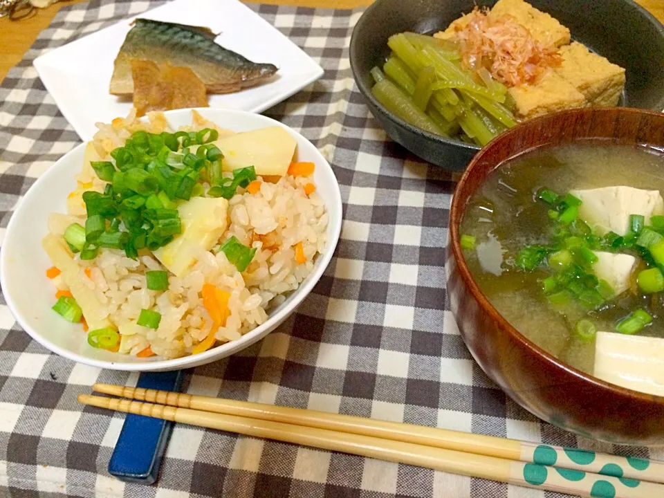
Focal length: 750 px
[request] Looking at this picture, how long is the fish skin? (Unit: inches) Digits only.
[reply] 3.4
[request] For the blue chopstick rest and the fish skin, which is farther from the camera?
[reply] fish skin
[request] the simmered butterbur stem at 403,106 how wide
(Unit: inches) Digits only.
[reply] 0.4
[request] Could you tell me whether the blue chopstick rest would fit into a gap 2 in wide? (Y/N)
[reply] Y
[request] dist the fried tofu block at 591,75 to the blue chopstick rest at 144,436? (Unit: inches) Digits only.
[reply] 10.1
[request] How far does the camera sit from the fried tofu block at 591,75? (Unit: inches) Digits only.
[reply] 14.0
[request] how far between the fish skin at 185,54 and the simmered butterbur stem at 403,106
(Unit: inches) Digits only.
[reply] 5.3
